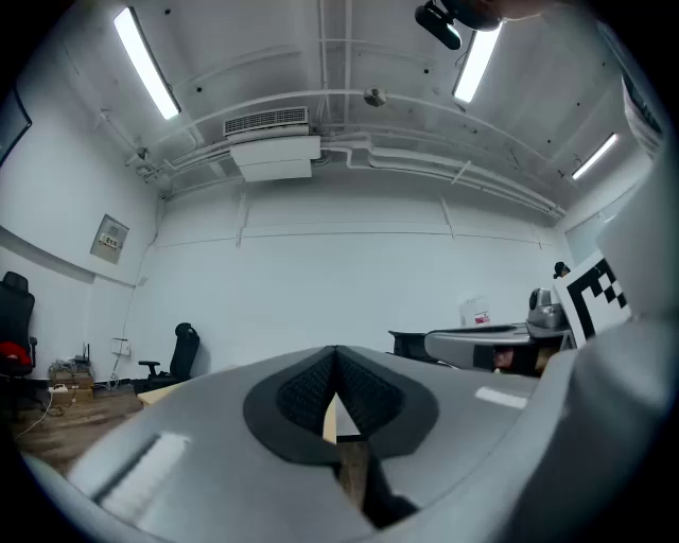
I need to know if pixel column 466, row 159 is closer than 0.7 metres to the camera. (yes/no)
no
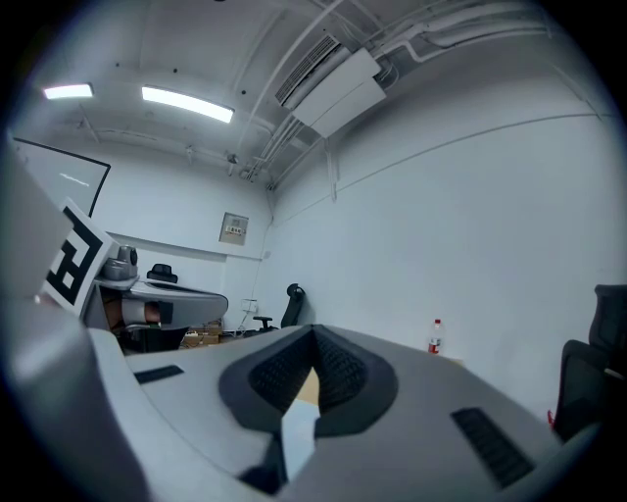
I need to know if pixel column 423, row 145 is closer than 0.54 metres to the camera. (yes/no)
no
